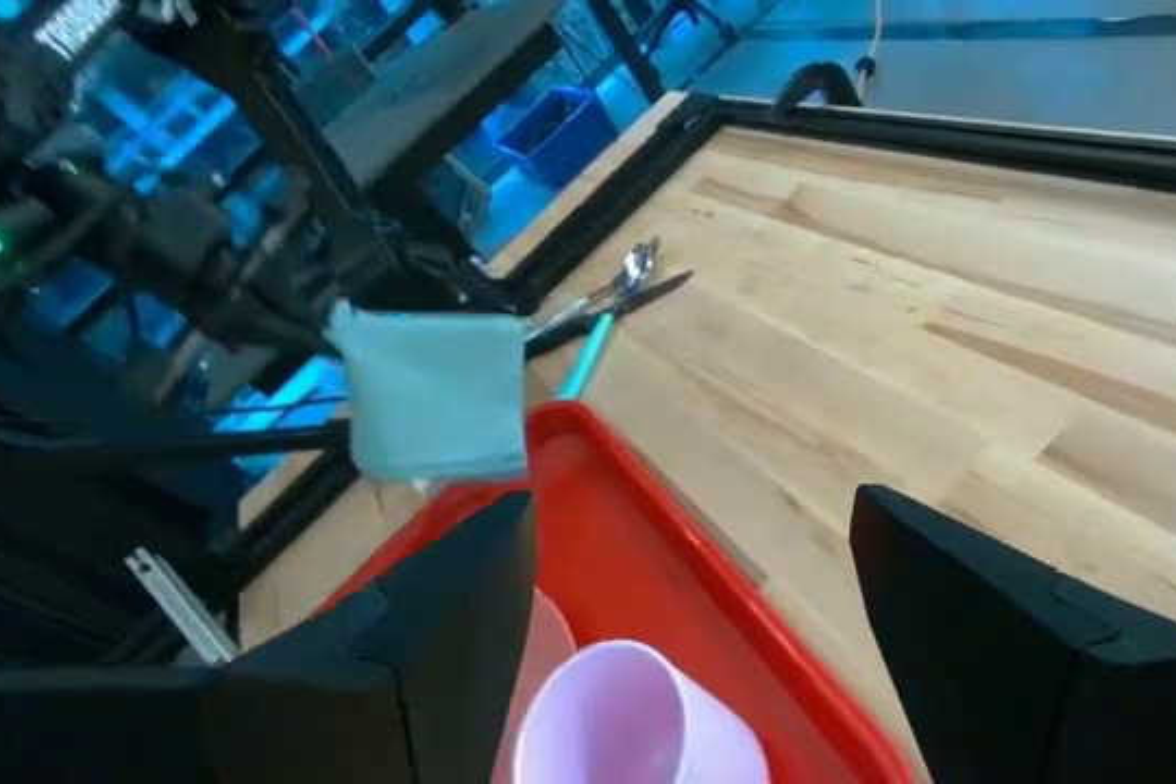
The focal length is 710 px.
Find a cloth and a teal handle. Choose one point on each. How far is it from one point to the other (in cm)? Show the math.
Cloth: at (432, 362), depth: about 49.7 cm
Teal handle: at (586, 360), depth: about 63.1 cm
Difference across the image: about 10.2 cm
Depth difference = 63.1 - 49.7 = 13.4 cm
Distance = sqrt(difference across the image^2 + depth difference^2) = sqrt(10.2^2 + 13.4^2) = 16.8 cm
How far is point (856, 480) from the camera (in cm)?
40.6
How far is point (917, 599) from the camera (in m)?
0.085
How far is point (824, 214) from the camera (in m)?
0.578
